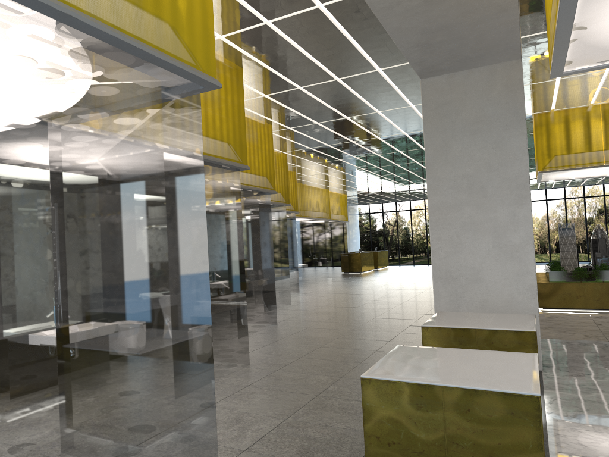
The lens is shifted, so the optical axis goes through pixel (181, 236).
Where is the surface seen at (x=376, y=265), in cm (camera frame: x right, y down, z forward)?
(1622, 240, 4224)

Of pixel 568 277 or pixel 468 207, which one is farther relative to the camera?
pixel 568 277

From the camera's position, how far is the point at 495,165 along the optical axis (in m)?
9.00

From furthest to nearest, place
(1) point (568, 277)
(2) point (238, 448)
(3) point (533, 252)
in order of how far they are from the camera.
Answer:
(1) point (568, 277) > (3) point (533, 252) > (2) point (238, 448)

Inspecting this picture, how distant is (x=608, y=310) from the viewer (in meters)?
14.7

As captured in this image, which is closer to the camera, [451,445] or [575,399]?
[451,445]

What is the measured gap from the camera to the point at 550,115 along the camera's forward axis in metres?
14.9

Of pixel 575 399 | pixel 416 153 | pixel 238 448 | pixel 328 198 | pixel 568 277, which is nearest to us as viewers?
pixel 238 448

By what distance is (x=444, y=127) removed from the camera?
372 inches

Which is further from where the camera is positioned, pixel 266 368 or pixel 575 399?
pixel 266 368

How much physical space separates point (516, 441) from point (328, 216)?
100 ft

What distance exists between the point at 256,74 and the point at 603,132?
35.8 feet

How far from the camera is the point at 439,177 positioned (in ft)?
31.2

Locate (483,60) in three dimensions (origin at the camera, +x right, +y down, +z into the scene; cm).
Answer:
(526, -304, 881)

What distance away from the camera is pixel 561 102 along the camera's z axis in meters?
13.9

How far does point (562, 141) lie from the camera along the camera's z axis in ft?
48.4

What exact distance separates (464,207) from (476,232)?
50 cm

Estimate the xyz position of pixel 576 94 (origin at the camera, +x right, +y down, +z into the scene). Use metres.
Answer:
(10.28, -3.68, 13.17)

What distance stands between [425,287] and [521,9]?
60.4ft

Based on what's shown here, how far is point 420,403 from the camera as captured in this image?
4.15 m

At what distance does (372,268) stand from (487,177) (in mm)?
33016

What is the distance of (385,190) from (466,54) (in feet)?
94.8

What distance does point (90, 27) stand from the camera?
3.46 metres
